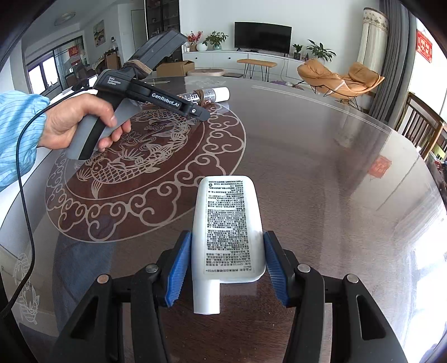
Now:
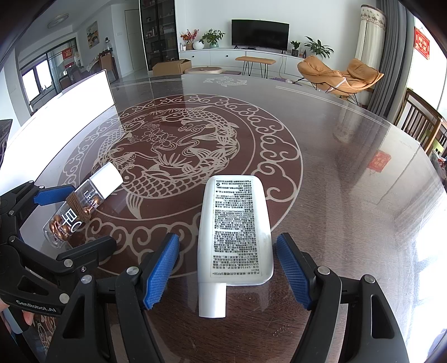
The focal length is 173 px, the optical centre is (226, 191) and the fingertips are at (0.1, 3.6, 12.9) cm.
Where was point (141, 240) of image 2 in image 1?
[93, 214]
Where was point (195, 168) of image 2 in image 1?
[145, 160]
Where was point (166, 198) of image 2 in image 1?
[117, 183]
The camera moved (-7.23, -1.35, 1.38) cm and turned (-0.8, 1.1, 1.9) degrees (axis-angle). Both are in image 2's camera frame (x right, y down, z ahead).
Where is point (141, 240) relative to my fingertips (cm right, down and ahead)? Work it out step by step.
Match in image 1: (93, 214)
Lens distortion: too large to triangulate
Estimated depth ≈ 12.6 cm
Right of the camera ≈ -7.0 cm
Down from the camera ≈ 4.0 cm
Offset = (right, down, depth) - fingertips = (-7.0, 4.0, 12.6) - (0.1, 3.6, 12.9) = (-7.1, 0.4, -0.3) cm
Between the fingers? no
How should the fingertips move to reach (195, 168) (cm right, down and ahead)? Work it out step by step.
Match in image 1: (145, 160)
Lens distortion: too large to triangulate
Estimated depth ≈ 17.5 cm
Right of the camera = (x - centre x) * depth / focal length = (195 - 226) * 17.5 / 173 = -3.1 cm
Down from the camera = (y - centre y) * depth / focal length = (168 - 191) * 17.5 / 173 = -2.3 cm
Offset = (right, down, depth) - fingertips = (-3.1, -2.3, 17.5) - (0.1, 3.6, 12.9) = (-3.2, -5.9, 4.6) cm
Between the fingers? no
